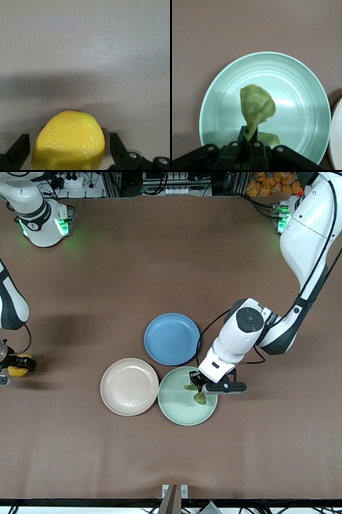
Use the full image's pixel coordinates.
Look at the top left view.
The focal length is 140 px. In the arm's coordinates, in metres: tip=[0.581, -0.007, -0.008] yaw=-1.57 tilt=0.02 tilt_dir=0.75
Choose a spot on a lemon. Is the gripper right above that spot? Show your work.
Lemon: at (68, 141)
Going straight down, the gripper lands at: (69, 135)
Error right in the picture ~ 0.003 m
Error up in the picture ~ 0.021 m (as if seen from straight overhead; perspective puts the point's pixel below the landing spot)
Picture right, in the arm's axes = (cos(yaw), sin(yaw)) = (cos(-1.57), sin(-1.57)) = (0.001, -1.000)
Picture up, in the arm's axes = (-sin(yaw), cos(yaw)) = (1.000, 0.001)
Move = error right * picture right + error up * picture up = 0.003 * (0.001, -1.000) + 0.021 * (1.000, 0.001) = (0.021, -0.003) m
New position = tip + move = (0.581, -0.007) + (0.021, -0.003) = (0.602, -0.010) m
Length of the move = sqrt(0.021**2 + (-0.003)**2) = 0.021 m
Lined up (within 0.02 m)? 0.021 >= 0.02, so no
